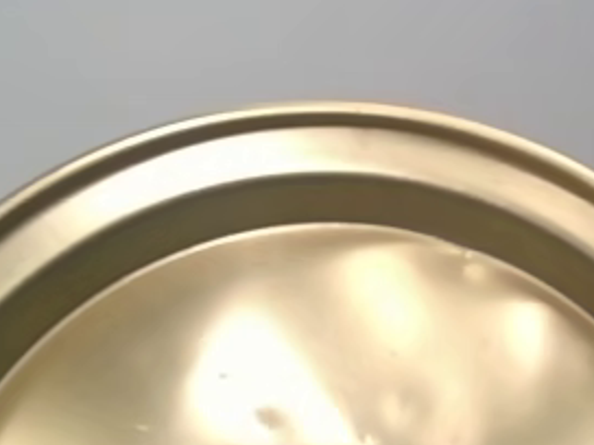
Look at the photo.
viewer distance to the surface at (x=306, y=169) (centimeters)	15
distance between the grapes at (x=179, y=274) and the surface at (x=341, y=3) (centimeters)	Grapes not visible.
can see the round golden metal lid	Yes.
